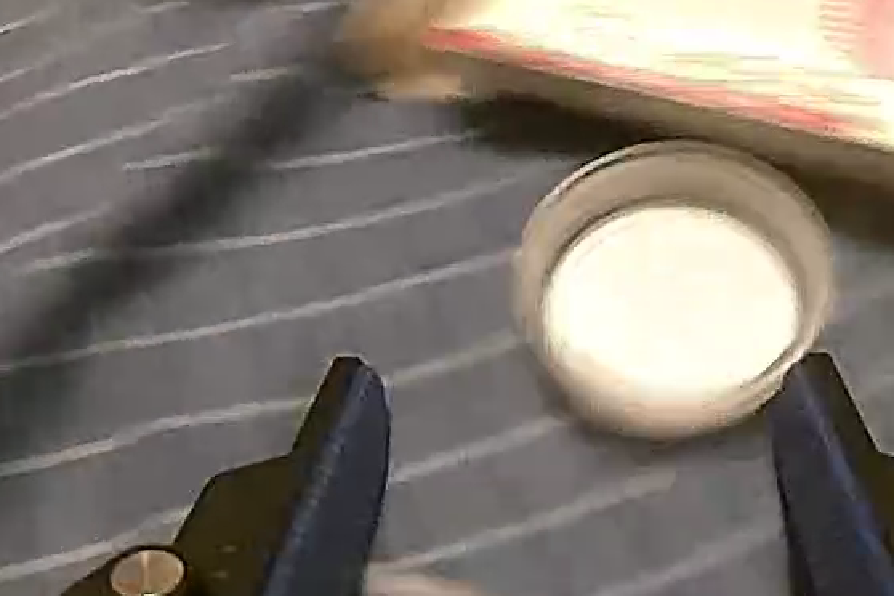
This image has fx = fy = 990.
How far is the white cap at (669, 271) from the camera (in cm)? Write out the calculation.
True span ≈ 4.1 cm
Edges: (610, 153), (744, 420)
Span in pixels = √((744 − 610)² + (420 − 153)²) = 299 px
Distance from the camera = focal length × true span / span in pixels = 990 × 4.1 / 299 = 13.6 cm
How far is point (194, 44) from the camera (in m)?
0.149
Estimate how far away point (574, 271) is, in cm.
13.0
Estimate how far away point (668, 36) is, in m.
0.144
